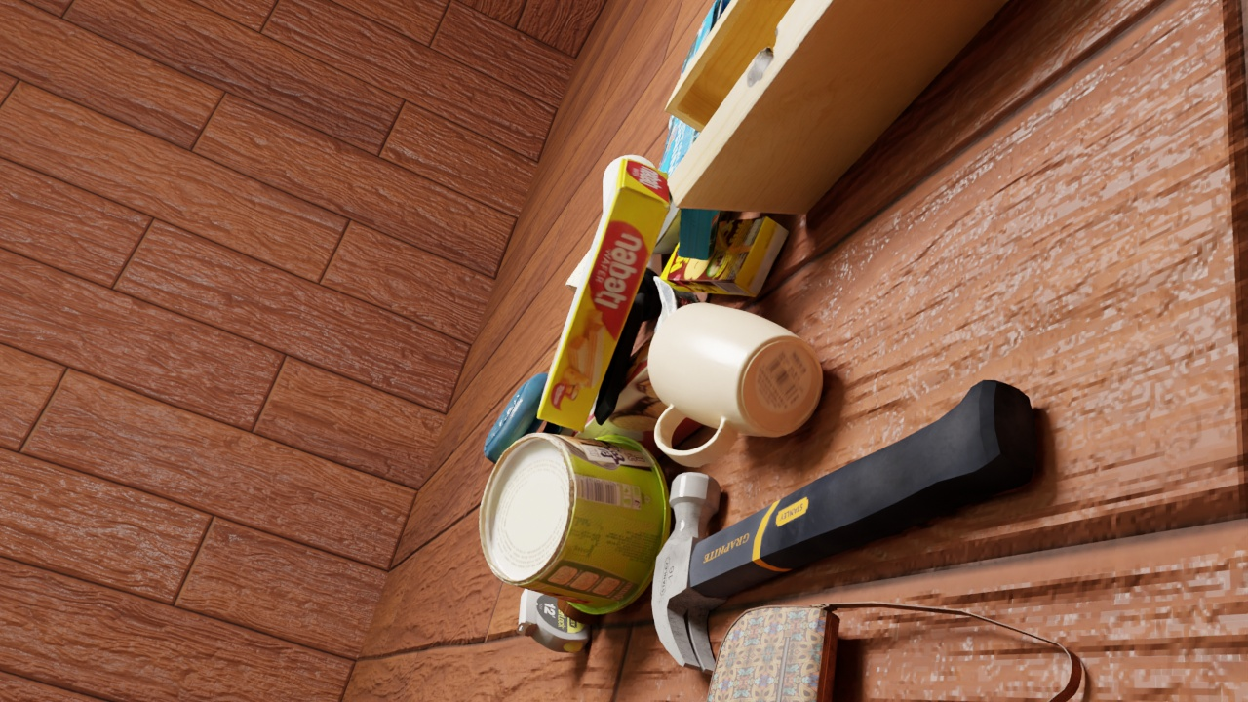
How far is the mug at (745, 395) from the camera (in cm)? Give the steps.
Edge pixels: (650, 381), (822, 381)
True span ~ 11.2 cm
Span in pixels = 822 - 650 = 172 px
Focal length ~ 890 px
Depth = focal length * true span / span in pixels = 890 * 11.2 / 172 = 58.0 cm
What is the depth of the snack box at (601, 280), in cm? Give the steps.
Edge pixels: (645, 159), (570, 429)
True span ~ 22.1 cm
Span in pixels = sqrt((645 - 570)**2 + (429 - 159)**2) = 280 px
Depth = focal length * true span / span in pixels = 890 * 22.1 / 280 = 70.2 cm
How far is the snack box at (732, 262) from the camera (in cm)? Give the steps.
Edge pixels: (669, 257), (777, 257)
True span ~ 9.3 cm
Span in pixels = 777 - 669 = 108 px
Depth = focal length * true span / span in pixels = 890 * 9.3 / 108 = 76.6 cm
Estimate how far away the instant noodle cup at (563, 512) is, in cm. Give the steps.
Edge pixels: (478, 523), (671, 523)
True span ~ 15.4 cm
Span in pixels = 671 - 478 = 193 px
Depth = focal length * true span / span in pixels = 890 * 15.4 / 193 = 71.0 cm
